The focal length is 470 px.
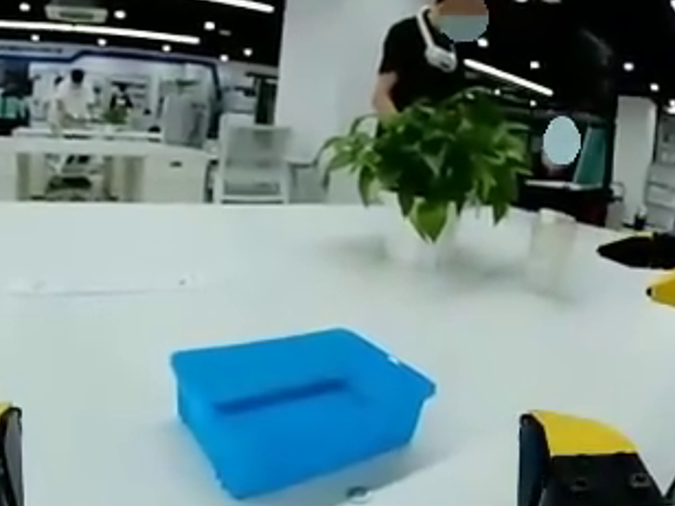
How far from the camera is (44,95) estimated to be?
414.2 centimetres

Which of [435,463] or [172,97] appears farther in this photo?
[172,97]

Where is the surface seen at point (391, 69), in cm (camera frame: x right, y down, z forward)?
(22.7, -71.9, 172.2)

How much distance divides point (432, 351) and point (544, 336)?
18.4cm

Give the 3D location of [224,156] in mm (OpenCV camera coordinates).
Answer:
(-734, -625, 2908)

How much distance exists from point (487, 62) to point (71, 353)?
16.559 ft

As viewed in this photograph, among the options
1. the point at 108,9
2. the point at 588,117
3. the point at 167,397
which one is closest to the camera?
the point at 167,397

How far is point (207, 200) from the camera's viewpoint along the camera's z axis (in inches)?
111.36

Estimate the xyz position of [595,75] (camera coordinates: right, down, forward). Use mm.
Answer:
(1119, -697, 1638)

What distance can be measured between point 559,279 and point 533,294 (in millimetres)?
54

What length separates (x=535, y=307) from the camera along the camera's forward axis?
686 mm

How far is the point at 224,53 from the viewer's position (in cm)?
491.1

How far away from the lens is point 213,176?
292.2cm

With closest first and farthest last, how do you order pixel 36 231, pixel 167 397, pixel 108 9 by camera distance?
pixel 167 397
pixel 36 231
pixel 108 9

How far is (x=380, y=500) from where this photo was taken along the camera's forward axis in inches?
10.95

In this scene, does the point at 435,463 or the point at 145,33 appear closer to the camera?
the point at 435,463

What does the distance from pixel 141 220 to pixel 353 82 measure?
2.545 meters

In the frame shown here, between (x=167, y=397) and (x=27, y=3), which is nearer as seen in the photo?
(x=167, y=397)

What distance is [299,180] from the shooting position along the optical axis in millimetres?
3187

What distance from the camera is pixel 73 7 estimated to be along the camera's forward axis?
4.001 m

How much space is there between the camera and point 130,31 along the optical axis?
4356mm

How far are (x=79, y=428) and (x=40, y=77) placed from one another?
530.3cm

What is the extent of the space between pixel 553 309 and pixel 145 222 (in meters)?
0.798
